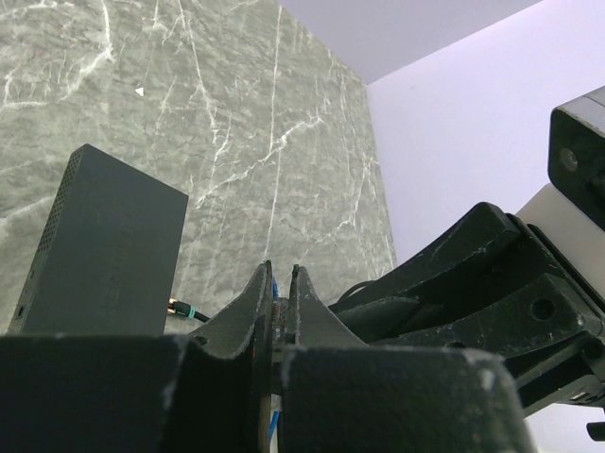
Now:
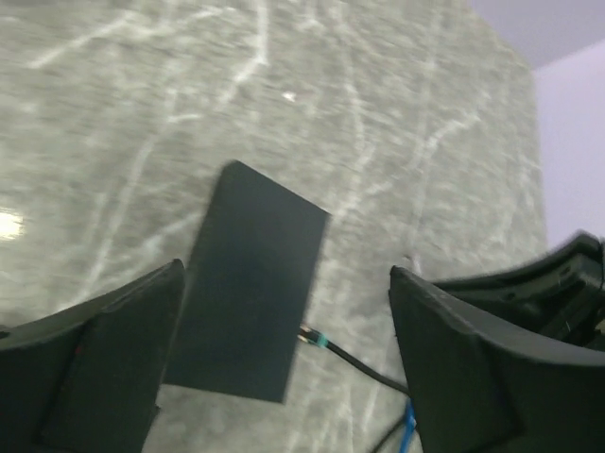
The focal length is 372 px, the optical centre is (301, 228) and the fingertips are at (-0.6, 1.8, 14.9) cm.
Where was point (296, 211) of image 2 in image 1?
[154, 193]
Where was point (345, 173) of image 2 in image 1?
[202, 163]
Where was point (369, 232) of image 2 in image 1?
[229, 216]
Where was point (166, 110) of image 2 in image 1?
[2, 96]
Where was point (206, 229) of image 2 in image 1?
[58, 209]
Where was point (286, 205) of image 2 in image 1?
[142, 187]
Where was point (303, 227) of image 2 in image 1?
[163, 207]
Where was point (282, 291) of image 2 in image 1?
[144, 265]
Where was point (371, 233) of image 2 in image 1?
[231, 216]
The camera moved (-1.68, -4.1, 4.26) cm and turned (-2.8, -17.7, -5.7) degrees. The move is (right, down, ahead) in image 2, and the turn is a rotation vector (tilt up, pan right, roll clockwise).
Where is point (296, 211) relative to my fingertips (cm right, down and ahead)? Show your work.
In image 1: (154, 193)
Lens distortion: small
Without the rotation = (154, 193) rotated by (2.8, 17.7, 5.7) degrees = (280, 169)
Disparity in y = 169 - 211 = -42 px
Pixels from centre = 169 - 228 = -59 px
Depth = (focal length * move down - pixels from centre * move ahead) / disparity = (372 * (-4.1) - (-59) * 4.26) / (-42) = (-1525.2 - (-251.34)) / (-42) = -1273.86 / (-42) = 30.3 cm
Right of the camera = (x - centre x) * depth / focal length = (296 - 301) * 30.3 / 372 = -0.4 cm
Down from the camera = (y - centre y) * depth / focal length = (211 - 228) * 30.3 / 372 = -1.4 cm
Offset = (right, down, depth) - fingertips = (-0.4, -1.4, 30.3) - (-0.6, 1.8, 14.9) = (0.2, -3.2, 15.4) cm
Would closing now pinch that exact spot? no
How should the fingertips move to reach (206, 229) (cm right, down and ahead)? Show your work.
In image 1: (58, 209)
Lens distortion: small
Without the rotation = (58, 209) rotated by (2.8, 17.7, 5.7) degrees = (201, 179)
Disparity in y = 179 - 229 = -50 px
Pixels from centre = 179 - 228 = -49 px
Depth = (focal length * move down - pixels from centre * move ahead) / disparity = (372 * (-4.1) - (-49) * 4.26) / (-50) = (-1525.2 - (-208.74)) / (-50) = -1316.46 / (-50) = 26.3 cm
Right of the camera = (x - centre x) * depth / focal length = (206 - 301) * 26.3 / 372 = -6.7 cm
Down from the camera = (y - centre y) * depth / focal length = (229 - 228) * 26.3 / 372 = 0.1 cm
Offset = (right, down, depth) - fingertips = (-6.7, 0.1, 26.3) - (-0.6, 1.8, 14.9) = (-6.1, -1.7, 11.4) cm
Would closing now pinch that exact spot? no
